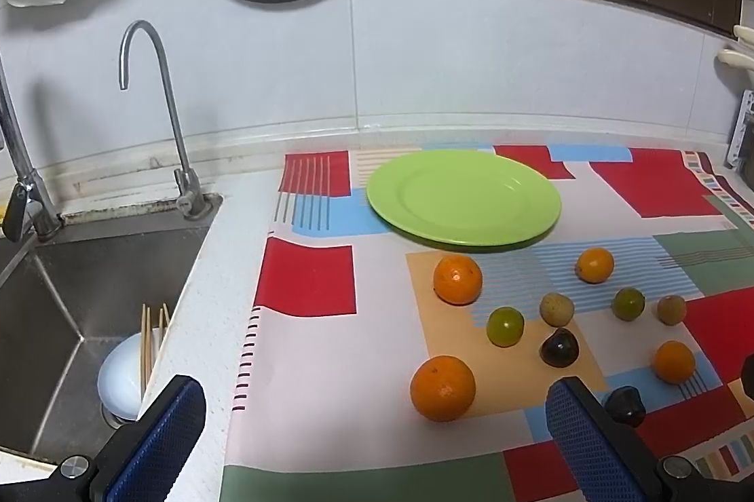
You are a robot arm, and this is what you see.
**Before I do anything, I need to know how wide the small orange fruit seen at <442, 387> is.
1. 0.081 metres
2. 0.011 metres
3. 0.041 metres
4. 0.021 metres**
3

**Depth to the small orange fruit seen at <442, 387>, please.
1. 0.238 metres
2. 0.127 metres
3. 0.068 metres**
1

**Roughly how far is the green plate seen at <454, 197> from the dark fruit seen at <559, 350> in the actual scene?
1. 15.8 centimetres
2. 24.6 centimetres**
2

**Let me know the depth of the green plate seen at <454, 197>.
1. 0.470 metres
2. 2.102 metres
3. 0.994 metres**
1

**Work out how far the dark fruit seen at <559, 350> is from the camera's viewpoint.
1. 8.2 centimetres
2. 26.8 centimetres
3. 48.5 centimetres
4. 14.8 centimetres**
2

